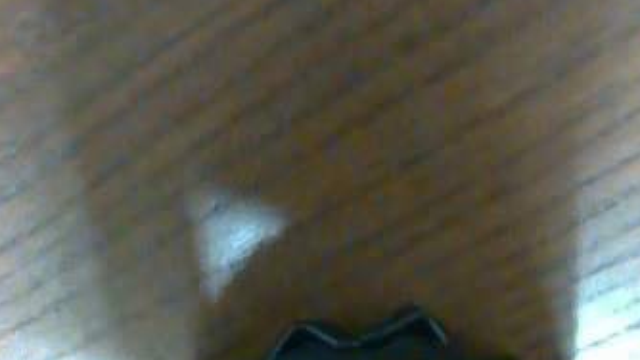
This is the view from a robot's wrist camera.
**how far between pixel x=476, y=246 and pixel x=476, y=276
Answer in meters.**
about 0.005 meters

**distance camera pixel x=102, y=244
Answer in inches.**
about 3.4 inches

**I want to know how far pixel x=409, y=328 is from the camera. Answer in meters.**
about 0.084 meters

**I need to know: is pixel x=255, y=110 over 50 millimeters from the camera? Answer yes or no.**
yes

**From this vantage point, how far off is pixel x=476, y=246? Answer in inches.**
about 3.2 inches

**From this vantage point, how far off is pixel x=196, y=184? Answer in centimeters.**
about 8.2 centimeters

